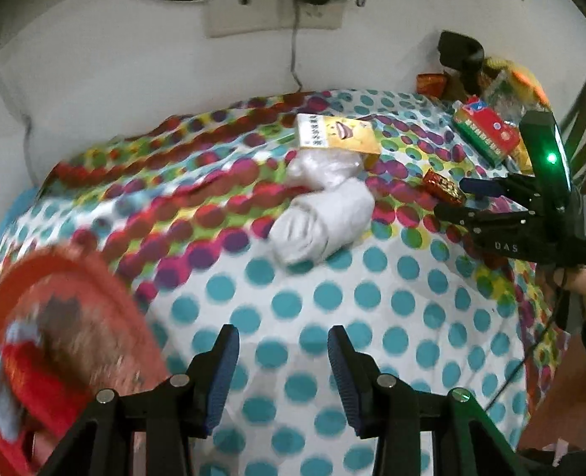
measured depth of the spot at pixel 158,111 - 27.7 centimeters
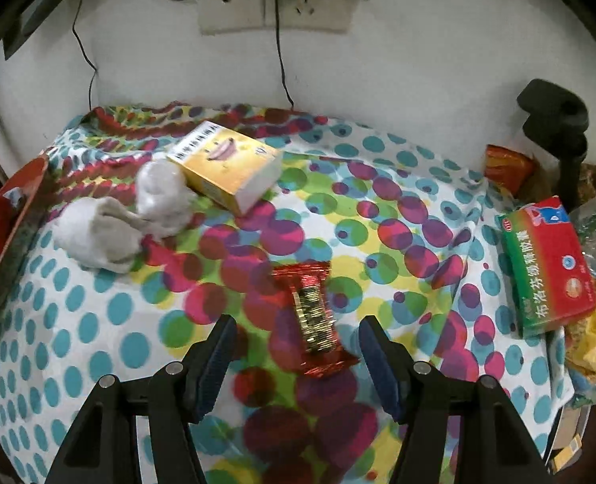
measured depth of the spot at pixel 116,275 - 14.7 centimeters
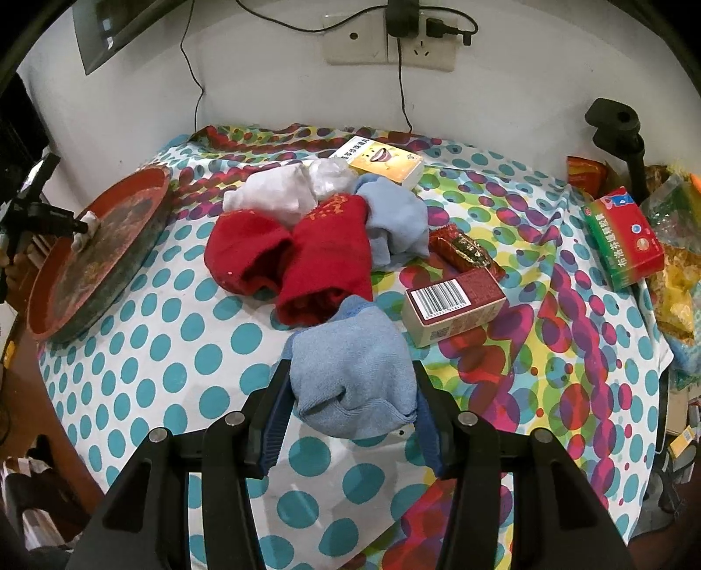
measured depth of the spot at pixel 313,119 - 35.6 centimeters
